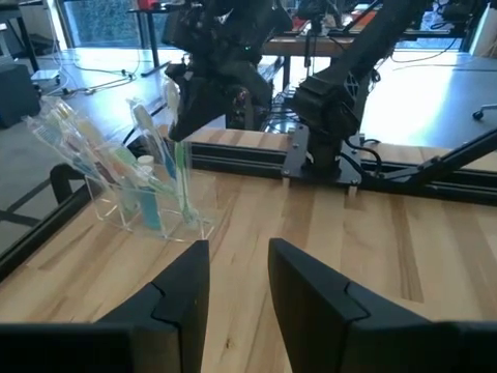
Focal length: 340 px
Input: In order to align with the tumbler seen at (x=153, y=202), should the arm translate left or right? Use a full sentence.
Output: To center on the tumbler seen at (x=153, y=202), the arm must translate left.
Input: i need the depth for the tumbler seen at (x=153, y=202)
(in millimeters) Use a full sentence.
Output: Looking through the camera, the tumbler seen at (x=153, y=202) is about 457 millimetres away.
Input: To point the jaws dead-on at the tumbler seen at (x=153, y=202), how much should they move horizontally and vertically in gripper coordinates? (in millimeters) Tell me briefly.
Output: Go 90 millimetres to the left and 117 millimetres down.
